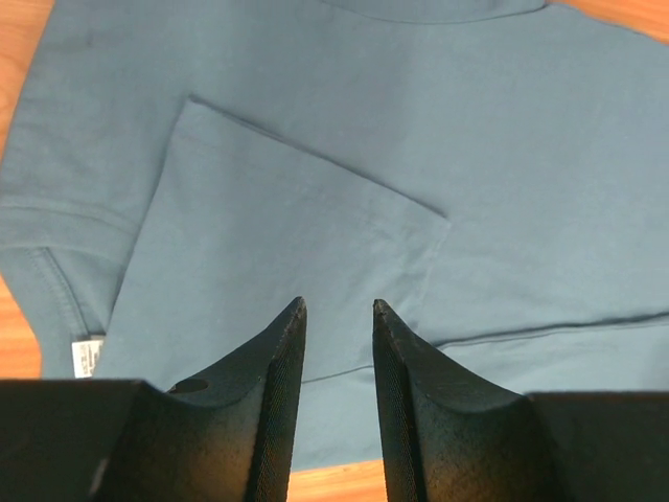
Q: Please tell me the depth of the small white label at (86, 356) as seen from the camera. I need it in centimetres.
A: Approximately 25.3 centimeters
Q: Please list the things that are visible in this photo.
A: Grey-blue fabric, white tag, black gripper fingers, orange-brown surface
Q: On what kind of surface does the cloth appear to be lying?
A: The cloth is lying on an orange-brown surface that resembles wood.
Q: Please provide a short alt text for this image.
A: A black two-fingered gripper is positioned above folded and overlapping fabric.
